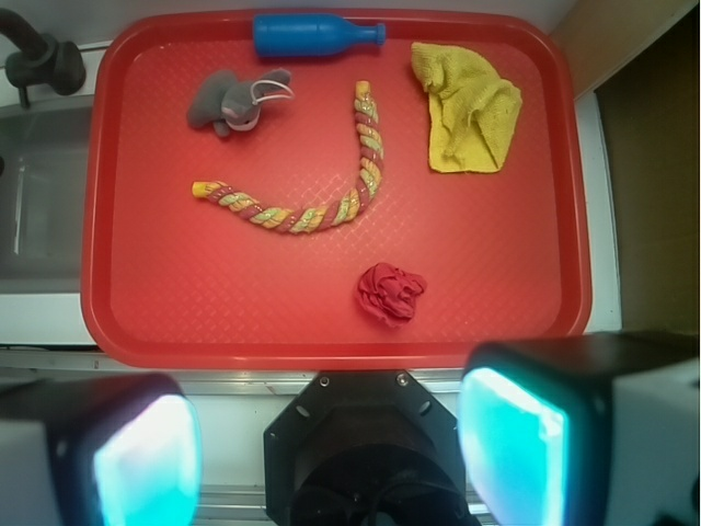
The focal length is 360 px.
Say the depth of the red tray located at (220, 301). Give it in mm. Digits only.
284
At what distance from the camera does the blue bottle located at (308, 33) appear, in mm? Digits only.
274
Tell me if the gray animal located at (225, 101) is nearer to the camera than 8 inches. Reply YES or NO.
NO
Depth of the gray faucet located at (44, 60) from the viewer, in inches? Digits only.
10.9
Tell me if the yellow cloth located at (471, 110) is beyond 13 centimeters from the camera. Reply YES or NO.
YES
